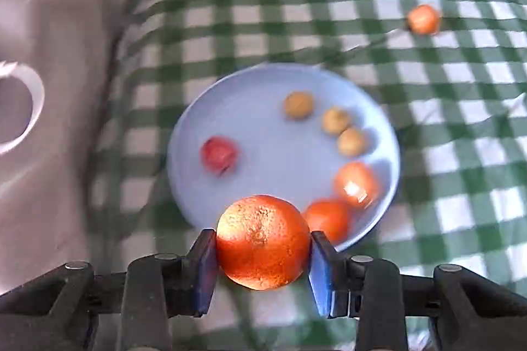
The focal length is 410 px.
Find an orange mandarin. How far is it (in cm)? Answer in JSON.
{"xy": [262, 242], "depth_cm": 12.8}
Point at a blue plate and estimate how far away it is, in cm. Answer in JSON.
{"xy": [256, 105], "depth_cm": 39.5}
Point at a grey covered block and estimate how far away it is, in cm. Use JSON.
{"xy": [21, 23], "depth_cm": 27.1}
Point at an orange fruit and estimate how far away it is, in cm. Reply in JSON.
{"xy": [423, 19], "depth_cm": 45.0}
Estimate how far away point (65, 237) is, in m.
0.238
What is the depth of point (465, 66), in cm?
43.8
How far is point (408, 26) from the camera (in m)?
0.473
